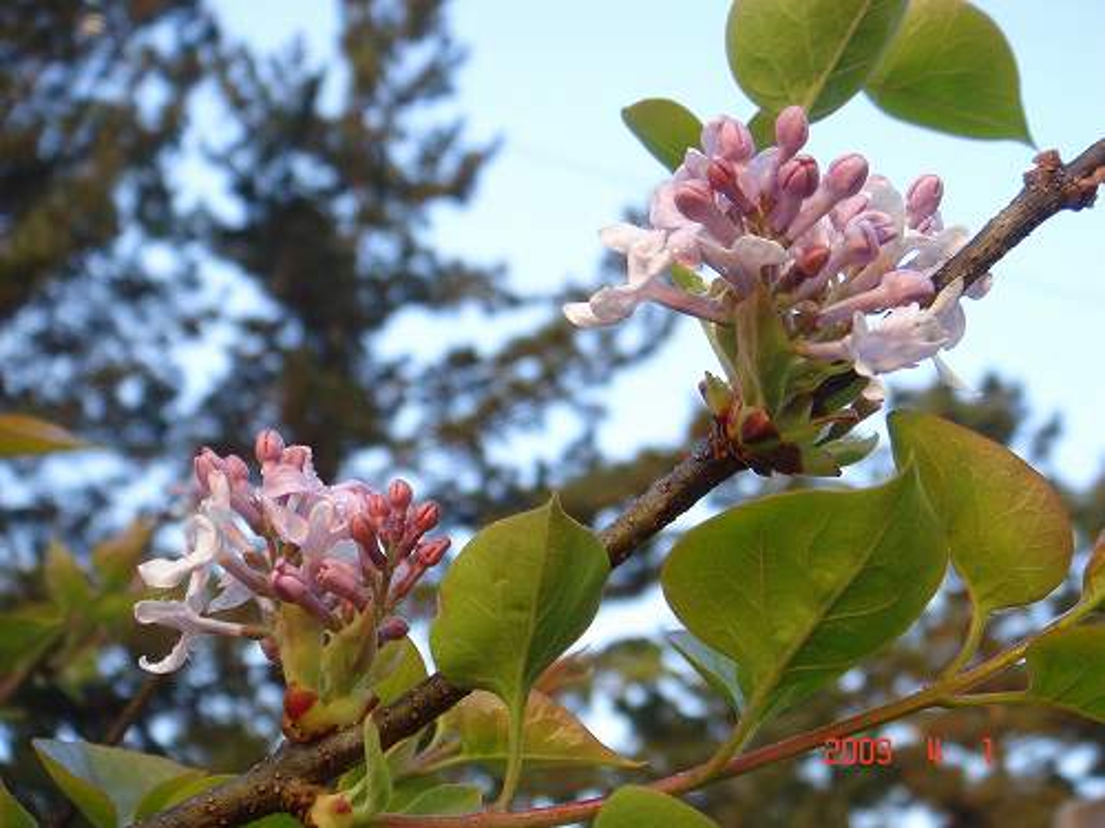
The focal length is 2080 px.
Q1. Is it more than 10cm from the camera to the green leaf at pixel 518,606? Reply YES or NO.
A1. YES

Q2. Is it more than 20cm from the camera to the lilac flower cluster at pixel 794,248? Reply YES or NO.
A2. YES

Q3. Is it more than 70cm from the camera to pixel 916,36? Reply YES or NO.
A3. NO

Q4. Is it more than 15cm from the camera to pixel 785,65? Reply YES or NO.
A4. YES

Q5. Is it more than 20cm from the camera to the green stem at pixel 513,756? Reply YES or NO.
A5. YES

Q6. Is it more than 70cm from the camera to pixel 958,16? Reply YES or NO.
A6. NO

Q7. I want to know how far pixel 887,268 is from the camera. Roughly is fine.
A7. 29cm

